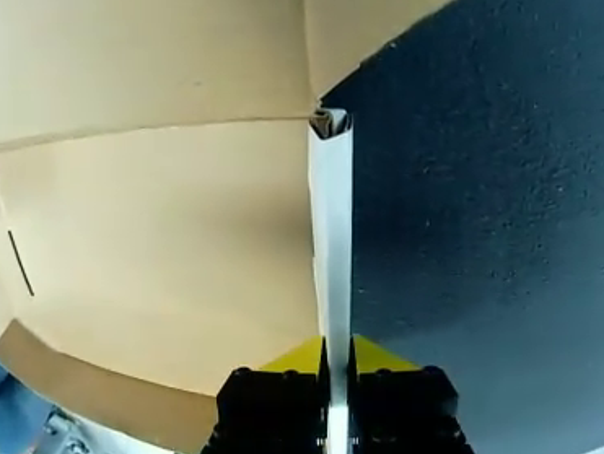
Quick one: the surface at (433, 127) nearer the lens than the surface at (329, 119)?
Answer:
No
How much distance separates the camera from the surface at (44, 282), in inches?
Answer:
6 inches
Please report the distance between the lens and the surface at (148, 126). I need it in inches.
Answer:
4 inches
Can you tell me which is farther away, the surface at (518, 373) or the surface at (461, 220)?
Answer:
The surface at (518, 373)
